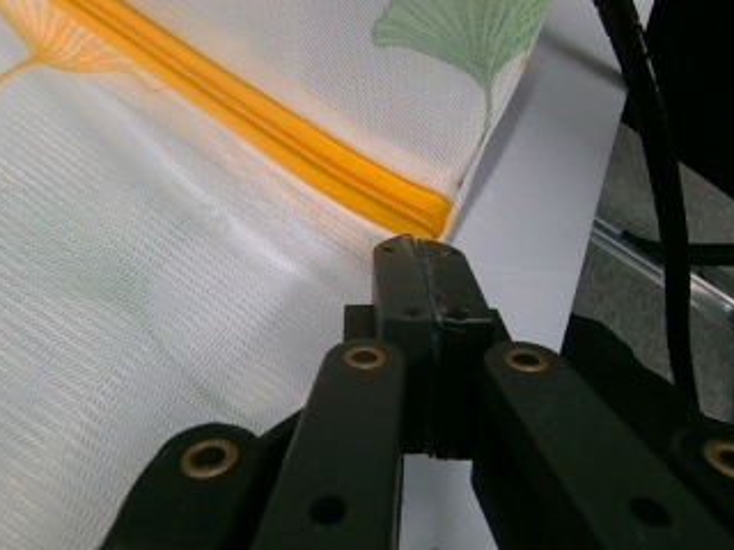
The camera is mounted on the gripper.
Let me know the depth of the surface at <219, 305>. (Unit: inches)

4 in

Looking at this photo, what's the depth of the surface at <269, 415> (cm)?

9 cm

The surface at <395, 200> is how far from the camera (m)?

0.12 m

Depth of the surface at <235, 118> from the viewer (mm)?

120 mm

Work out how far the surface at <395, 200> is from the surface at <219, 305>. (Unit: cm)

5 cm

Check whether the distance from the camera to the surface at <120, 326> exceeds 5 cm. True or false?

true

